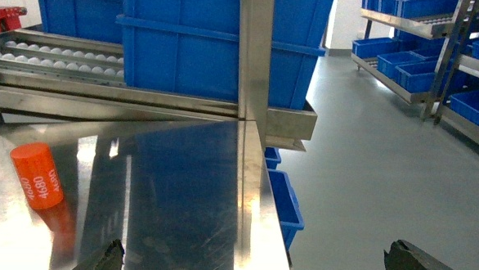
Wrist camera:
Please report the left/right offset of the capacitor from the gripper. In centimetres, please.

26.1 cm left

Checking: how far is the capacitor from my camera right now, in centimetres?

42.7 cm

